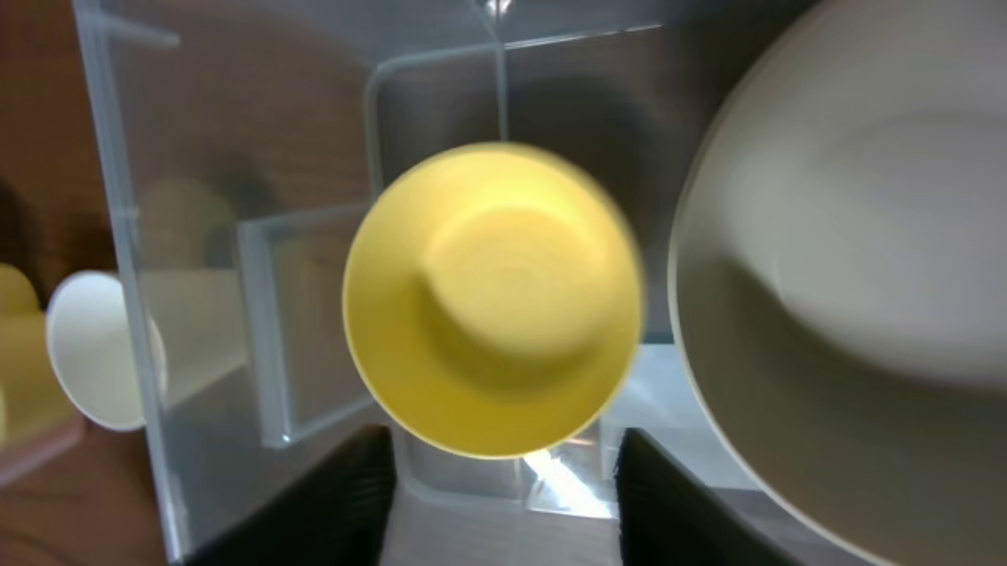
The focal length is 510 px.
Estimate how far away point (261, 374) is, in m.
0.185
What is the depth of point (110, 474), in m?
0.384
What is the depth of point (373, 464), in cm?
8.2
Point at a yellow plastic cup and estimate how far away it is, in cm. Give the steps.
Location: (494, 282)
Edge pixels: (352, 348), (635, 253)
Apparent size = sqrt((635 - 352)^2 + (348 - 253)^2) = 299 px
Actual size: about 11.1 cm
Depth = focal length * actual size / apparent size = 510 * 11.1 / 299 = 18.9 cm
